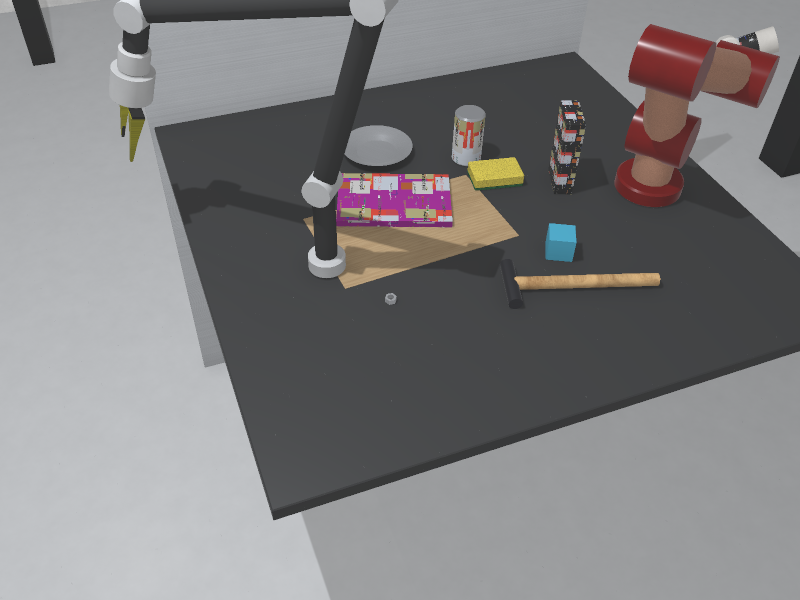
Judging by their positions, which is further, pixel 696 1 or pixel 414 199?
pixel 696 1

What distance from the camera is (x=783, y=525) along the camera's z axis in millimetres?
2159

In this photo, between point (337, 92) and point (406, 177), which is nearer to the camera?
point (337, 92)

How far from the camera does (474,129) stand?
174.4 cm

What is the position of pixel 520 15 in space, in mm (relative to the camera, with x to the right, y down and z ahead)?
(308, -727, 2064)

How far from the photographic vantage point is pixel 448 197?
5.600ft

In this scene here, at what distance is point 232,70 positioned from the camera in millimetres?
1877

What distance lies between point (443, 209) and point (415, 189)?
8.8 cm

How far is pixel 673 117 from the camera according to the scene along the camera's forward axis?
155.2 cm

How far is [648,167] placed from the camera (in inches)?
66.53

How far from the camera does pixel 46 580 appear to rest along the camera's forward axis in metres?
2.009

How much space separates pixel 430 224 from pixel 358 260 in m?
0.178

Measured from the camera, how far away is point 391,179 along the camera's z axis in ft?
5.735

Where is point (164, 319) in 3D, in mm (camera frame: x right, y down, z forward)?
(-773, 64, 2650)

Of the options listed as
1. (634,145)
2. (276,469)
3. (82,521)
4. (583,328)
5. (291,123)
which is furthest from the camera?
(82,521)

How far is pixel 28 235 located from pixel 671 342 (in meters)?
2.384

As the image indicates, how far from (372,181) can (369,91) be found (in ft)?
1.310

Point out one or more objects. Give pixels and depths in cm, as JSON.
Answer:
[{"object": "plate", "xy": [378, 145], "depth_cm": 185.9}, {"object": "hammer", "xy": [567, 282], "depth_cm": 152.1}]
